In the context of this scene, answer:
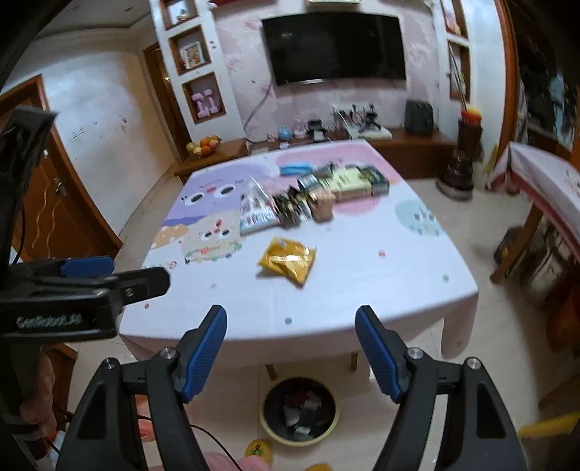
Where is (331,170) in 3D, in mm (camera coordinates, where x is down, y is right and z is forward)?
(-183, 93, 484)

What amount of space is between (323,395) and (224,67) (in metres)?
2.007

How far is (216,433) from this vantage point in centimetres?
64.7

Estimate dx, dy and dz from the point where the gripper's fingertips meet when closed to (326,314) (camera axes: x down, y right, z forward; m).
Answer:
(0.053, 0.048, 0.164)

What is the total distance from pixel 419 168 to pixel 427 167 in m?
0.079

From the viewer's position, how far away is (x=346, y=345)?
0.307 m

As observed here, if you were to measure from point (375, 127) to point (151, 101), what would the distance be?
2.931 metres

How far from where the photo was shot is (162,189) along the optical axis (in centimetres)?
242.3

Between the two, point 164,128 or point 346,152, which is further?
point 164,128

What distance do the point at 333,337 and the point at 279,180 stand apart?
0.429m

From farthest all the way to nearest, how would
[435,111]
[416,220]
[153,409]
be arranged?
[435,111]
[416,220]
[153,409]

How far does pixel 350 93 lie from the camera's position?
142.4 centimetres

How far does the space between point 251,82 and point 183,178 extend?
91.4 centimetres

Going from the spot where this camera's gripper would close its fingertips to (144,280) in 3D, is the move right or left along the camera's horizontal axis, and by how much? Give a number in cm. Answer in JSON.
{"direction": "left", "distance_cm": 8.4}

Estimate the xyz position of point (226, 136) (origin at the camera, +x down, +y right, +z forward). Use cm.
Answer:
(-91.4, -52.0, 157.2)

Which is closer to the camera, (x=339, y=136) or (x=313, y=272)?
(x=313, y=272)

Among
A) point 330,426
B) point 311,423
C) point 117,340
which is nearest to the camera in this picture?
point 330,426

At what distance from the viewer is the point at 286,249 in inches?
14.00

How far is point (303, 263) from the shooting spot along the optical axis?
341 mm

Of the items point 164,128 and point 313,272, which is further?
point 164,128

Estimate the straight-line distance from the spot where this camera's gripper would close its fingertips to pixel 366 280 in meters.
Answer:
0.220

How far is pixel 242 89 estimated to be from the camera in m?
1.385

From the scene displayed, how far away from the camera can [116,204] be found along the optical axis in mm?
1758

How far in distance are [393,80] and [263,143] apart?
1.258 m

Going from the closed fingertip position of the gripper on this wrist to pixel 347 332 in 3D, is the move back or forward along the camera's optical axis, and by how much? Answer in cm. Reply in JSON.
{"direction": "forward", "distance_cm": 15.1}

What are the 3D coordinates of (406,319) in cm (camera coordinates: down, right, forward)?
(9.9, 16.4, 27.3)

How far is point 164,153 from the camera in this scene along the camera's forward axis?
2605mm
